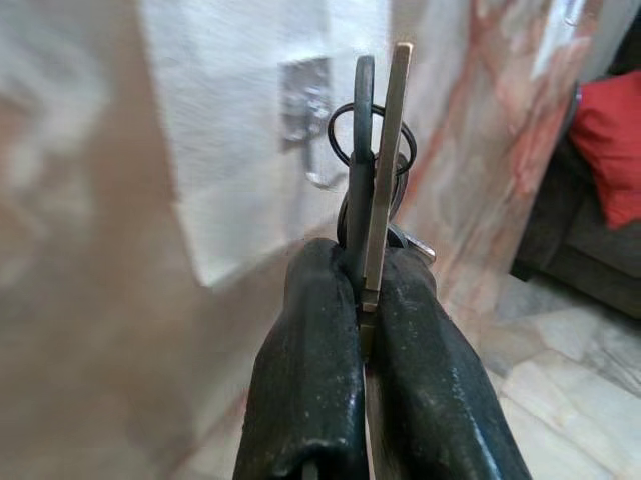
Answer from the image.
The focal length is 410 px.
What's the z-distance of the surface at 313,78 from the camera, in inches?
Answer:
4.8 in
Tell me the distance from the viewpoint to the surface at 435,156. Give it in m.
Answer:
0.223 m
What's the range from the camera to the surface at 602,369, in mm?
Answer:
1077 mm
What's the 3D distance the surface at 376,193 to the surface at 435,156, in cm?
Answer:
16.5 cm
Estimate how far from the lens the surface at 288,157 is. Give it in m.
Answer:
0.127 m
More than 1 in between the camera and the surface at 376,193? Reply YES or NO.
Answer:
YES
